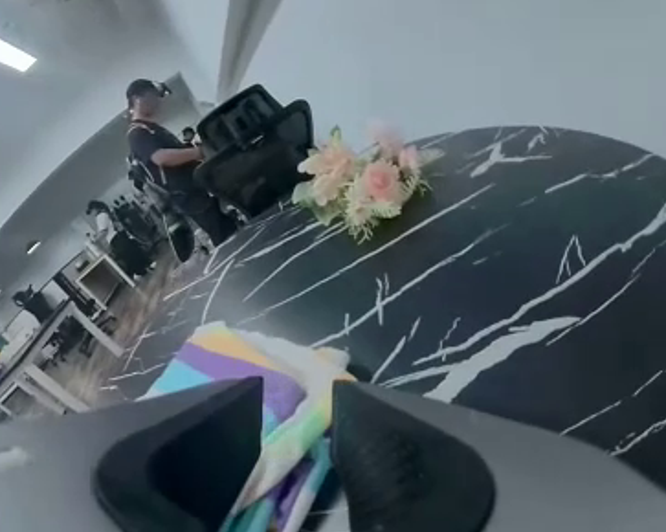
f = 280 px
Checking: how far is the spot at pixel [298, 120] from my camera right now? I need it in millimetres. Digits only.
965
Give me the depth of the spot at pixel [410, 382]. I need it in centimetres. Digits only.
17.6
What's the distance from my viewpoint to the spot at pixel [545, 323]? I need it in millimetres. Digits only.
155
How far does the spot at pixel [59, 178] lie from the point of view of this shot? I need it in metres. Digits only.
3.049
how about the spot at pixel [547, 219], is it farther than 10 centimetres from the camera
yes
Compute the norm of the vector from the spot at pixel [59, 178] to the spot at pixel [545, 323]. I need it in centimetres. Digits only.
549.0
